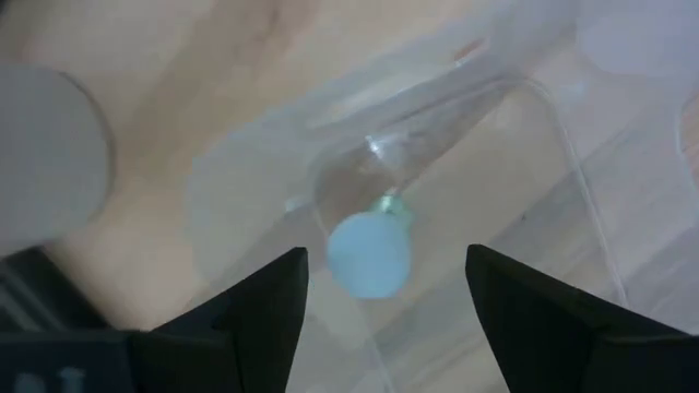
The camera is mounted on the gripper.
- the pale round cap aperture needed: 2.5 cm
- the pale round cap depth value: 10.5 cm
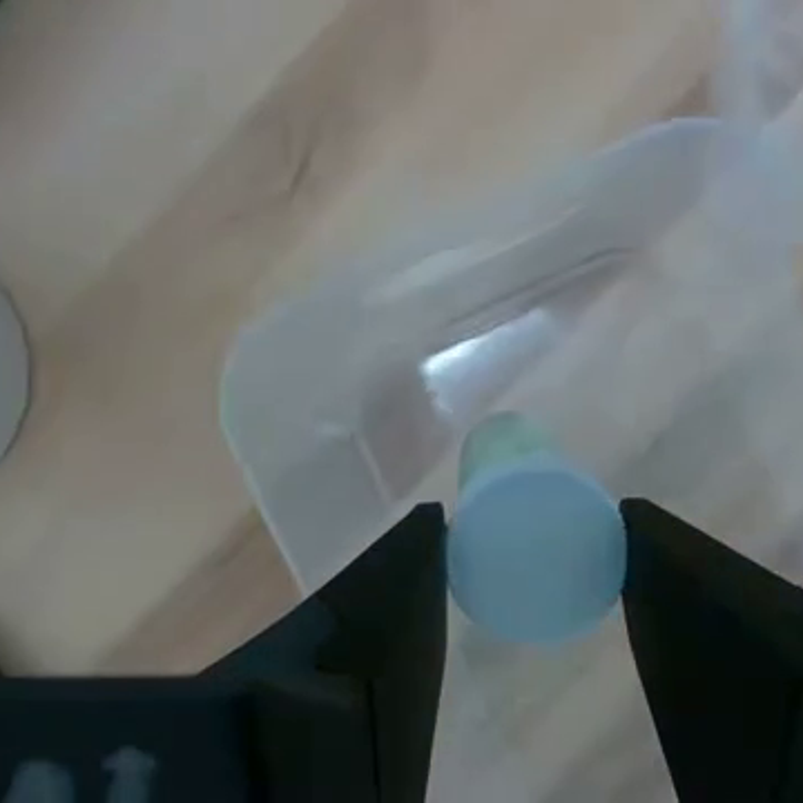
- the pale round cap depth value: 9.1 cm
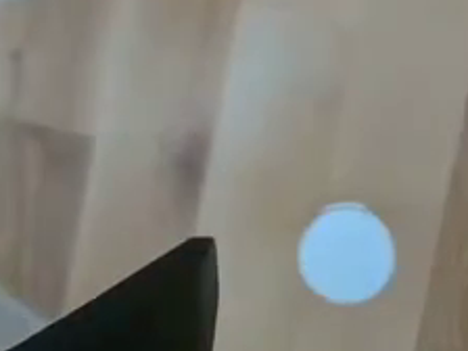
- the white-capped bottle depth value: 17.9 cm
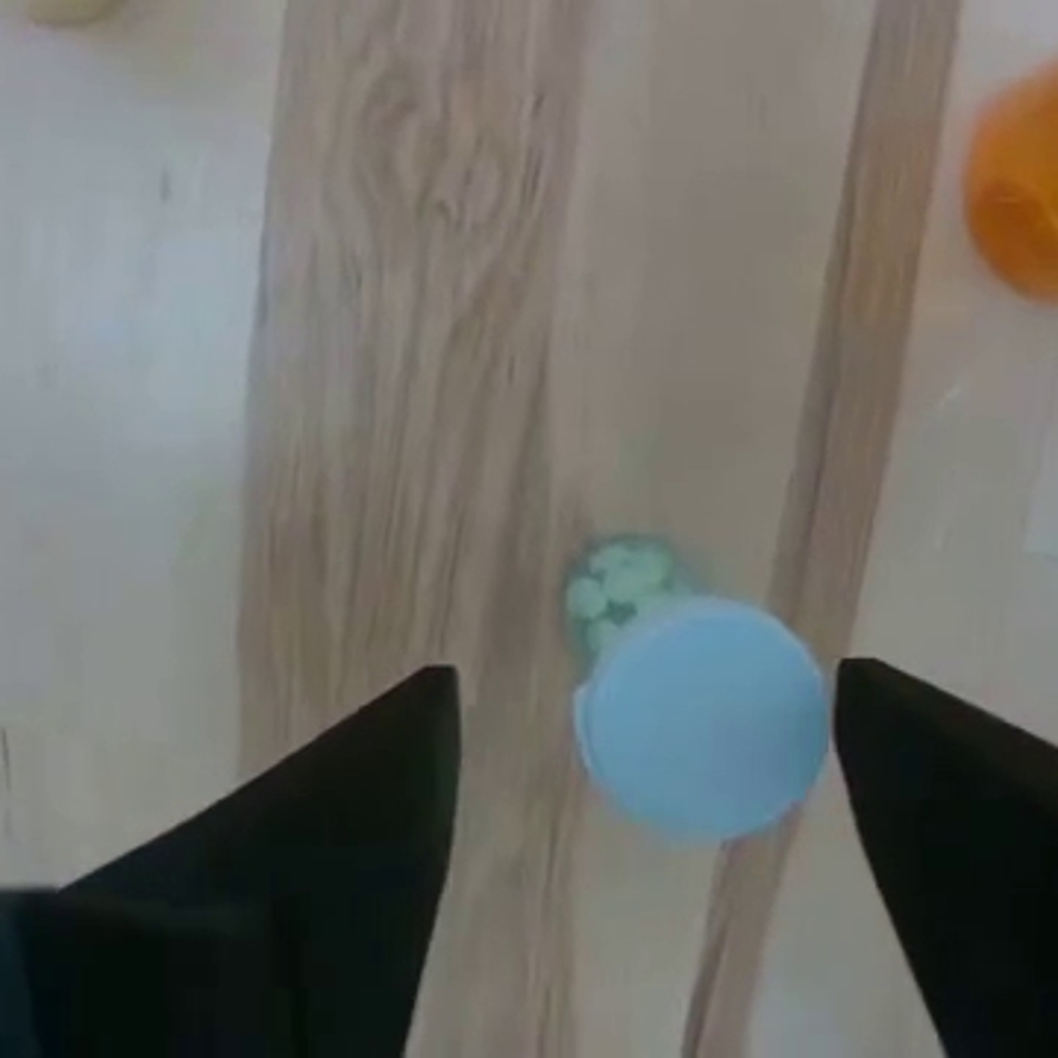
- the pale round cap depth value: 9.4 cm
